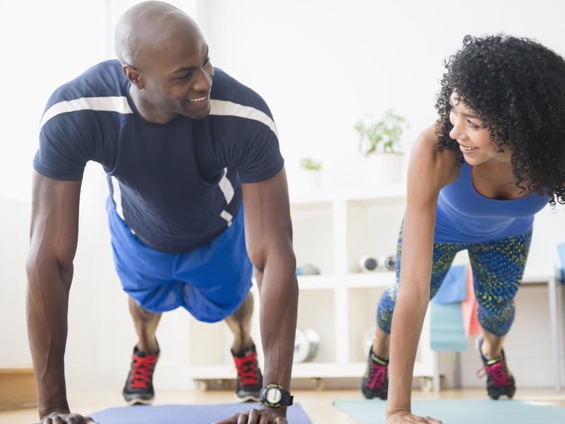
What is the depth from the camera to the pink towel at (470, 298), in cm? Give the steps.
Opposite edges: (467, 266), (478, 335)
Actual size parallel to the image plane ~ 34.8 cm
Size in pixels = sqrt((478 - 467)**2 + (335 - 266)**2) = 70 px
Focal length ~ 660 px
Distance = focal length * actual size / size in pixels = 660 * 34.8 / 70 = 328.1 cm
